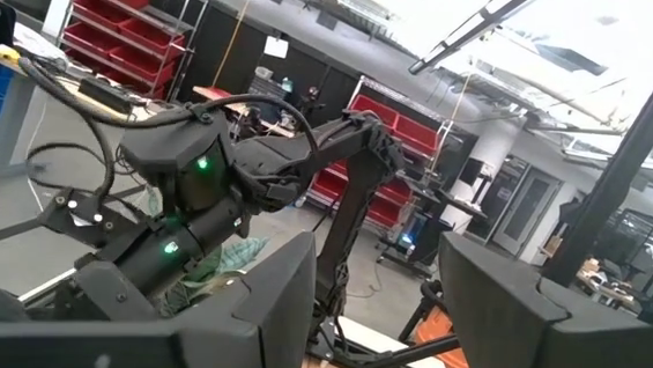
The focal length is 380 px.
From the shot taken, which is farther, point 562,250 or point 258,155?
point 562,250

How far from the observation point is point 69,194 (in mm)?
285

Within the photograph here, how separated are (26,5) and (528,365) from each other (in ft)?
19.518

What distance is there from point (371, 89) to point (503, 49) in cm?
161.1

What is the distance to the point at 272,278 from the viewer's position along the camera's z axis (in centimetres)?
7.6

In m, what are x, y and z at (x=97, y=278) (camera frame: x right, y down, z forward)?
(-0.144, 0.059, 0.241)

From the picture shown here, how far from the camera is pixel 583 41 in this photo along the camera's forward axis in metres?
3.465

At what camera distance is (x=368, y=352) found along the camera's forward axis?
742mm

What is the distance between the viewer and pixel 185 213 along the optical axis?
0.315 metres

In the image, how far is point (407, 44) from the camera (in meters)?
4.859

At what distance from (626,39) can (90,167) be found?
185.52 inches

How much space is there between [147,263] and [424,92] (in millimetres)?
5048

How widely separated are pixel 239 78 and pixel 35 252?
3407 millimetres

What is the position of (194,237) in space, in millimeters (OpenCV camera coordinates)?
(-109, 44, 315)

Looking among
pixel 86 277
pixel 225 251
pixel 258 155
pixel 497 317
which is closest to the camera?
pixel 497 317

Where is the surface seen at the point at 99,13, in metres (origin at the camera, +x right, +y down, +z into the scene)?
(-2.745, -2.072, 4.654)

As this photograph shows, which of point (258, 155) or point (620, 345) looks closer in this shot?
point (620, 345)

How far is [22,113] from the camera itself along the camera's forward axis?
2.469 meters

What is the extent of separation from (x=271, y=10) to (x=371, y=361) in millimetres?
5038

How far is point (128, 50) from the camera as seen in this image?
4.682 meters

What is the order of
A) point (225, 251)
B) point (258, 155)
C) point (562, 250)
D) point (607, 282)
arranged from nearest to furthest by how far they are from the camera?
point (258, 155) → point (225, 251) → point (562, 250) → point (607, 282)

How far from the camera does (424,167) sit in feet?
14.966

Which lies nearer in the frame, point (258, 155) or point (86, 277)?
point (86, 277)
